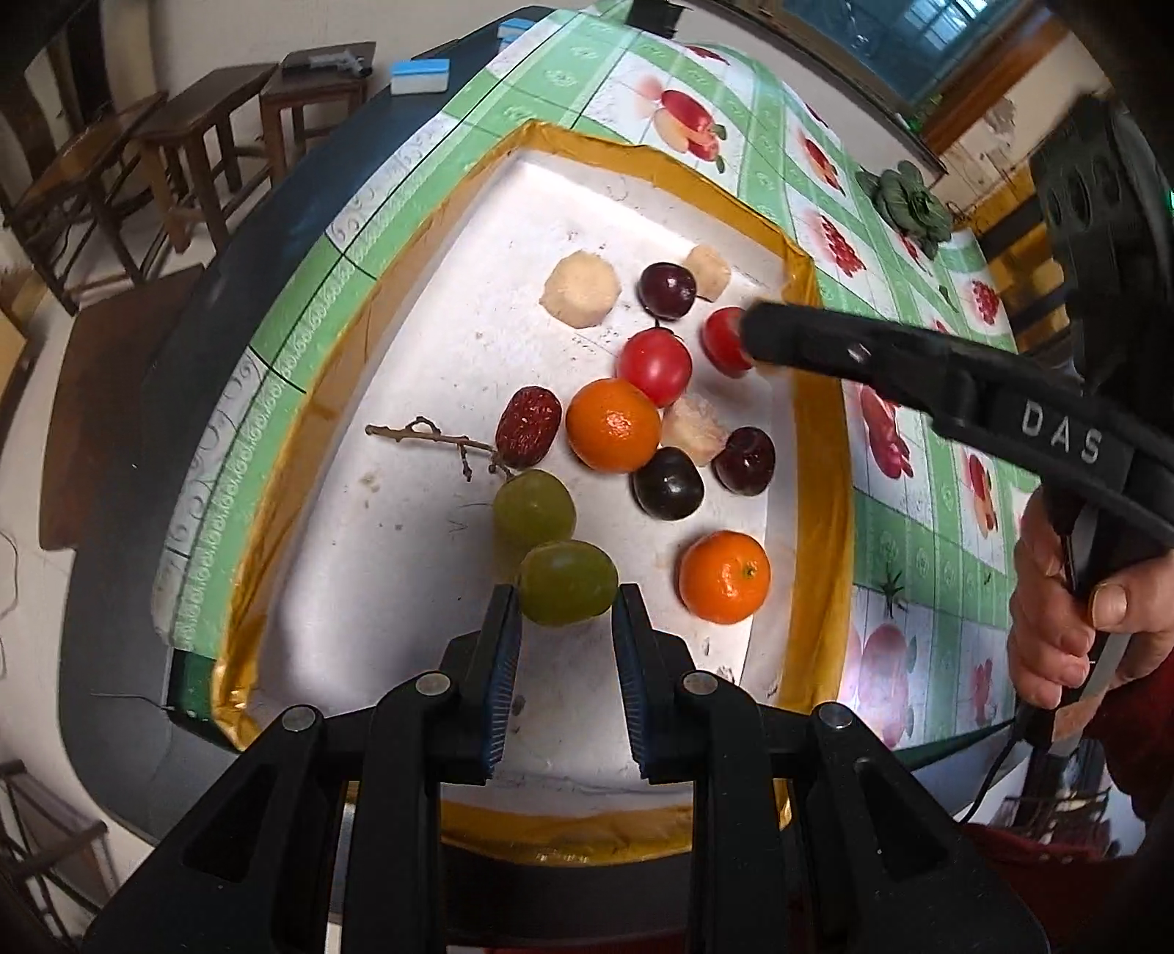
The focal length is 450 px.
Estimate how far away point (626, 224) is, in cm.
22.5
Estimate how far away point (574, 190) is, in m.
0.219
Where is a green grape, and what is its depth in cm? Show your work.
Pixel: (569, 581)
Edges: (518, 588), (617, 576)
Size in pixels = √((617 − 518)² + (588 − 576)²) = 100 px
True size ≈ 2.6 cm
Depth = focal length × true size ÷ size in pixels = 450 × 2.6 ÷ 100 = 11.7 cm
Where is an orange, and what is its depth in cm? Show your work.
Pixel: (613, 425)
Edges: (566, 425), (660, 425)
Size in pixels = 660 − 566 = 94 px
True size ≈ 3.4 cm
Depth = focal length × true size ÷ size in pixels = 450 × 3.4 ÷ 94 = 16.3 cm
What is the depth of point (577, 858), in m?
0.088
